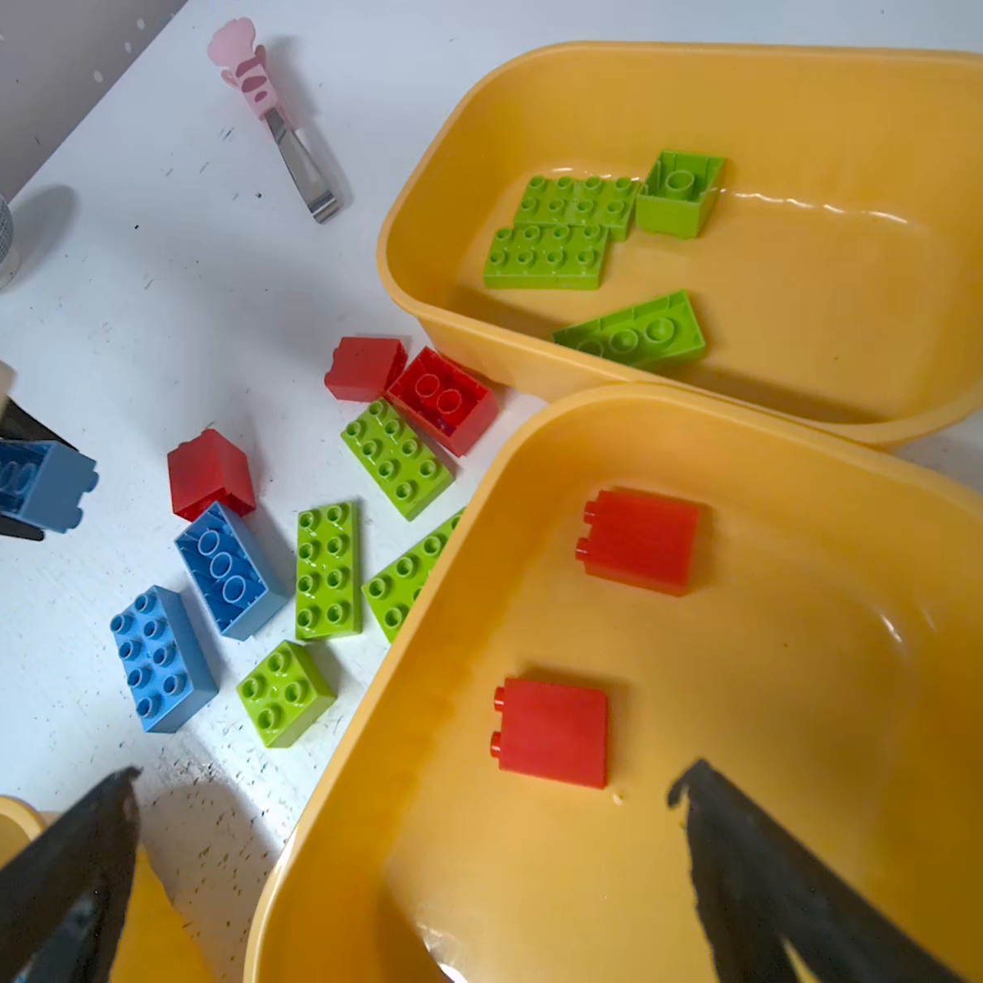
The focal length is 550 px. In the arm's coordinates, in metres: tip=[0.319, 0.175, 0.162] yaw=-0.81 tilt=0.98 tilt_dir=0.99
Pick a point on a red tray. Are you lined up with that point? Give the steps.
Red tray: pixel (863, 767)
Spot straight below the gripper: (530, 789)
Offset right in the image ≈ 0.112 m
Offset up in the image ≈ 0.005 m
Image right, in the arm's axes = (cos(yaw), sin(yaw)) = (cos(-0.81), sin(-0.81)) = (0.689, -0.724)
Image up, in the arm's axes = (-sin(yaw), cos(yaw)) = (0.724, 0.689)
Move = offset right · image right + offset up · image up = 0.112 · (0.689, -0.724) + 0.005 · (0.724, 0.689) = (0.081, -0.078) m
New position = tip + move = (0.319, 0.175) + (0.081, -0.078) = (0.400, 0.097) m
Length of the move = √(0.081² + (-0.078)²) = 0.112 m
Lined up (within 0.02 m)? 0.112 ≥ 0.02, so no
